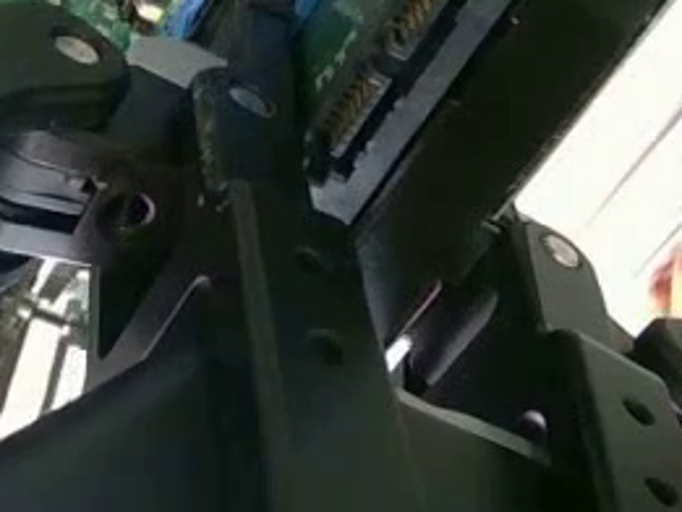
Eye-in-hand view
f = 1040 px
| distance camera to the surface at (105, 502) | 70 millimeters. |
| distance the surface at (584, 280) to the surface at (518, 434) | 26 millimeters. |
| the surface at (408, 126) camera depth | 120 millimeters. |
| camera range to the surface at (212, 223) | 95 millimeters. |
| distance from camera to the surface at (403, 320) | 130 millimeters. |
